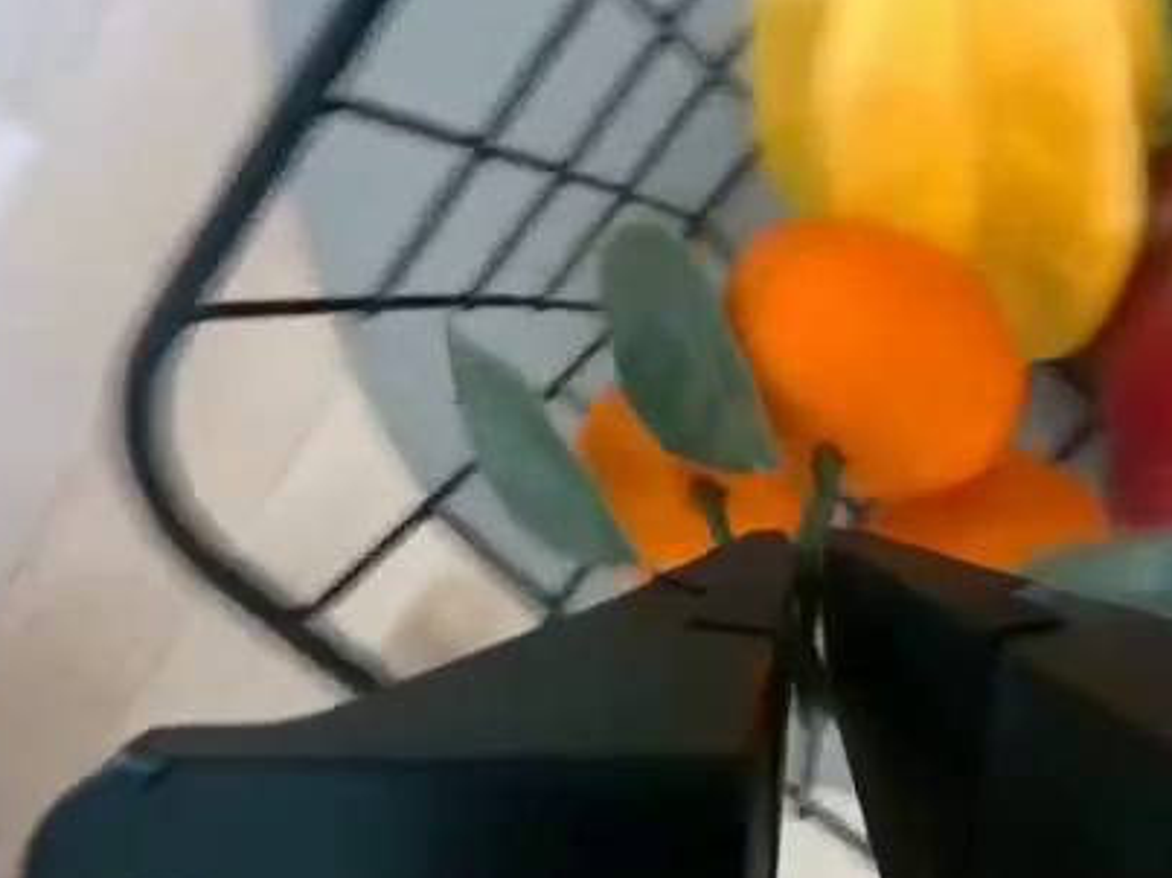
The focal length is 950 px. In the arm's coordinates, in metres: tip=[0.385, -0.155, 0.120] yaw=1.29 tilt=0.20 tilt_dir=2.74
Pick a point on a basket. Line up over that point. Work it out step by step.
Basket: pixel (574, 129)
Going straight down, the gripper lands at: (772, 509)
Gap right in the image ≈ -0.040 m
Gap up in the image ≈ 0.072 m
Image right, in the arm's axes = (cos(yaw), sin(yaw)) = (cos(1.29), sin(1.29)) = (0.277, 0.961)
Image up, in the arm's axes = (-sin(yaw), cos(yaw)) = (-0.961, 0.277)
Move = gap right × image right + gap up × image up = -0.040 × (0.277, 0.961) + 0.072 × (-0.961, 0.277) = (-0.080, -0.018) m
Target = tip + move = (0.385, -0.155) + (-0.080, -0.018) = (0.305, -0.173) m
Distance to move = √((-0.080)² + (-0.018)²) = 0.082 m
Already lined up (within 0.02 m)? 0.082 ≥ 0.02, so no
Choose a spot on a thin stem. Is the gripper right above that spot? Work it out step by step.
Thin stem: pixel (711, 492)
Going straight down, the gripper lands at: (772, 509)
Gap right in the image ≈ -0.010 m
Gap up in the image ≈ 0.002 m
Image right, in the arm's axes = (cos(yaw), sin(yaw)) = (cos(1.29), sin(1.29)) = (0.277, 0.961)
Image up, in the arm's axes = (-sin(yaw), cos(yaw)) = (-0.961, 0.277)
Move = gap right × image right + gap up × image up = -0.010 × (0.277, 0.961) + 0.002 × (-0.961, 0.277) = (-0.005, -0.009) m
Target = tip + move = (0.385, -0.155) + (-0.005, -0.009) = (0.380, -0.164) m
Distance to move = √((-0.005)² + (-0.009)²) = 0.010 m
Lined up (within 0.02 m)? 0.010 < 0.02, so yes
